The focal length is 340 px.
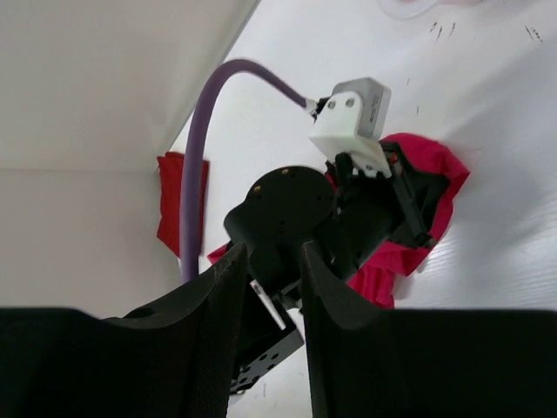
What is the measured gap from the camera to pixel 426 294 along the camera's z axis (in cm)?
38.4

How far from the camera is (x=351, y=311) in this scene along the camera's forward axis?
78mm

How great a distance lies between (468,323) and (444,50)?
15.66 inches

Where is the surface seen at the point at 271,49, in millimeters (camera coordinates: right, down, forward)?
(-24, -268, 581)

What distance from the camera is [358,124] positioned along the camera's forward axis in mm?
239

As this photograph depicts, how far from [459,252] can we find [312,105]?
22.0 cm

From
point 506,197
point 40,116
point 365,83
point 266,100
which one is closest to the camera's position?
point 365,83

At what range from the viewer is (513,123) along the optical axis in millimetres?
312

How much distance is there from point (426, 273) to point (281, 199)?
25.4 cm

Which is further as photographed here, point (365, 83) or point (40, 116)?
point (40, 116)

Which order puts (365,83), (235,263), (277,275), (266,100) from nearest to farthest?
(235,263), (277,275), (365,83), (266,100)

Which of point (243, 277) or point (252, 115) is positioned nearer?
point (243, 277)

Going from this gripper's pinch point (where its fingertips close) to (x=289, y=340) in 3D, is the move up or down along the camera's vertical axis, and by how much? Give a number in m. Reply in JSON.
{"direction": "down", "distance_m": 0.072}

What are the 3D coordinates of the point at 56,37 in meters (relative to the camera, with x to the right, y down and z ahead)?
(-0.389, -0.285, 0.570)

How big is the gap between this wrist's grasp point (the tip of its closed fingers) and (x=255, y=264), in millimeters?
49

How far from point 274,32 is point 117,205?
0.67 metres

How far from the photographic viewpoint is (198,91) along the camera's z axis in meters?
0.81

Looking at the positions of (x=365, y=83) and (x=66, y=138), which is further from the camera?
(x=66, y=138)

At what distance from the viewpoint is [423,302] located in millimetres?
387

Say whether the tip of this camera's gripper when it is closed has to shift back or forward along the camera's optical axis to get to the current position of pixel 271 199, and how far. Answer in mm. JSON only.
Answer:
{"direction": "forward", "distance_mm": 56}

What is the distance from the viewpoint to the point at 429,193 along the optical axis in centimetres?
32.9

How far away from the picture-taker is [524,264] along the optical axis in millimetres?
309

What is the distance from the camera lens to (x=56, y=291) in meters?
0.79

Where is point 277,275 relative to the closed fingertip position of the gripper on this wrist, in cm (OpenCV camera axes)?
(0.0, 2.3, 5.7)

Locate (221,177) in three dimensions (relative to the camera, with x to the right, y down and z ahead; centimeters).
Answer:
(-13.8, -6.2, 73.0)

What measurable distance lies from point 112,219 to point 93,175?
0.14 m

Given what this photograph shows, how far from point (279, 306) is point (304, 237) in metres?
0.06
